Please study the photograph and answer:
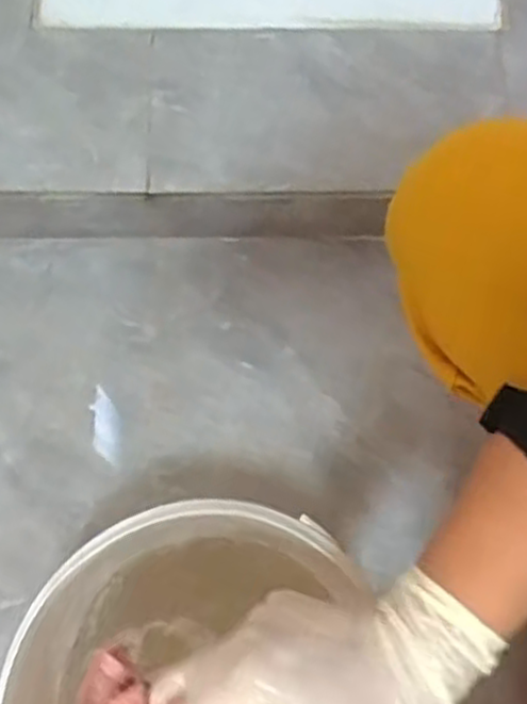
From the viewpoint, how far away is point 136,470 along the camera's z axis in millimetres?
658

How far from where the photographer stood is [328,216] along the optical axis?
679 millimetres

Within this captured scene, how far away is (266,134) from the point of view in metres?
0.655

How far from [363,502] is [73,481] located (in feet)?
0.771

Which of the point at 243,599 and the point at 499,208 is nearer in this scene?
the point at 499,208

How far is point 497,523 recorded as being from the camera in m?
0.320

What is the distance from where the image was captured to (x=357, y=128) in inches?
26.09

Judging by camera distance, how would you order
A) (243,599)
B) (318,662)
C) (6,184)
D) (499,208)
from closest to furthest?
(318,662) → (499,208) → (243,599) → (6,184)

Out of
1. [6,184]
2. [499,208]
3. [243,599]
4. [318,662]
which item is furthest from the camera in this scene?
[6,184]

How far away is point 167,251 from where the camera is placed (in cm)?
71.0

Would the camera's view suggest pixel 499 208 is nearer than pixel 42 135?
Yes

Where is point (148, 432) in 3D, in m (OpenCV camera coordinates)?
(-0.095, 0.066, 0.669)

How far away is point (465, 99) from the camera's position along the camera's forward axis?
26.39 inches

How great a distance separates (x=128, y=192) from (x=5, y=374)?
188 millimetres

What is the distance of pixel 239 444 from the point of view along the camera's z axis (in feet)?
2.198

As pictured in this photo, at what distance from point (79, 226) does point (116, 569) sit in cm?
30.2

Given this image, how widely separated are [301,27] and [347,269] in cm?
21.8

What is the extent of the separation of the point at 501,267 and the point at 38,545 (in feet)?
1.391

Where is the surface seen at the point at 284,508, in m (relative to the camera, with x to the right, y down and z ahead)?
(0.018, 0.126, 0.658)

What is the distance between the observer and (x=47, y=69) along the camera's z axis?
2.161 feet

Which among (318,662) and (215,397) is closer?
(318,662)

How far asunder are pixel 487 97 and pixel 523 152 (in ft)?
0.981

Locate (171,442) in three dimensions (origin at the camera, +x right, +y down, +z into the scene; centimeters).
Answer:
(-7.5, 7.4, 66.6)
